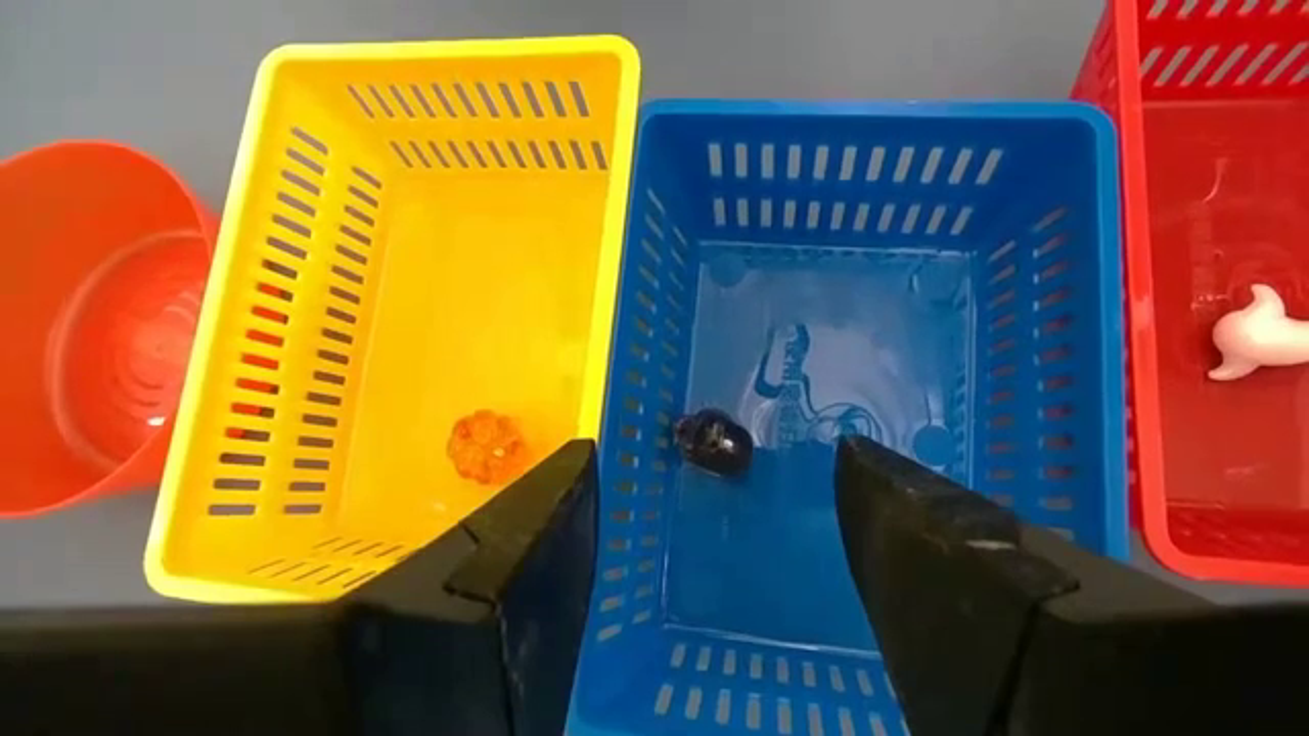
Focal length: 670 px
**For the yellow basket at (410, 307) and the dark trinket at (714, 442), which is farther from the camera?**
the yellow basket

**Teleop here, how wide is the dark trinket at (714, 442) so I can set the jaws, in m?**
0.016 meters

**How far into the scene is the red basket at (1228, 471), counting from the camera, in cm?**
17.9 centimeters

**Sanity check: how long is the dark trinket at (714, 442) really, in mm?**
24 millimeters

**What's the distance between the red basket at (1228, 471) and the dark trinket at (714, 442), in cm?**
13.9 centimeters

